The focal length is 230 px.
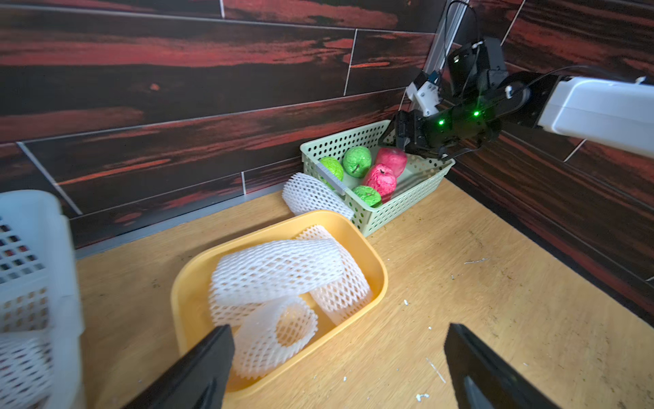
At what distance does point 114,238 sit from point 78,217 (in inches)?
2.19

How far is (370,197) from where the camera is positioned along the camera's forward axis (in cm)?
40.7

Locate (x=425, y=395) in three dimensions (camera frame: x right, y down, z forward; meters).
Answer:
(0.110, 0.215, 0.280)

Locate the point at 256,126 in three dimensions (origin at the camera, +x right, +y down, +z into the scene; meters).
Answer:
(-0.133, -0.127, 0.388)

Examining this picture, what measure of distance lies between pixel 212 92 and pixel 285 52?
0.395 feet

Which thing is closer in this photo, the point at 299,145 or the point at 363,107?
the point at 299,145

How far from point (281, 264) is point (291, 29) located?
30.5 centimetres

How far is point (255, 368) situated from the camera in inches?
8.60

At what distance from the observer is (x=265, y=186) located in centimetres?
49.1

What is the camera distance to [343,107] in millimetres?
489

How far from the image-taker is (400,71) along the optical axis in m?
0.531

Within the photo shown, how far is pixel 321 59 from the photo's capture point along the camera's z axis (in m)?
0.387

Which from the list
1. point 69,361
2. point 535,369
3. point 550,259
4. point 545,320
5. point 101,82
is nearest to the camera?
point 69,361

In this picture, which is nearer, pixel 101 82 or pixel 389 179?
pixel 101 82

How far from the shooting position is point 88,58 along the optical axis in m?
0.225

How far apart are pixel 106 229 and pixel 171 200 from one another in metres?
0.088

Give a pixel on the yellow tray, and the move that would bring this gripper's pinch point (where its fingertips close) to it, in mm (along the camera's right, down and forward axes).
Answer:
[193,307], offset (-173, 64, 184)

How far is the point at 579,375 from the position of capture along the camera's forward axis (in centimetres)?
32.7
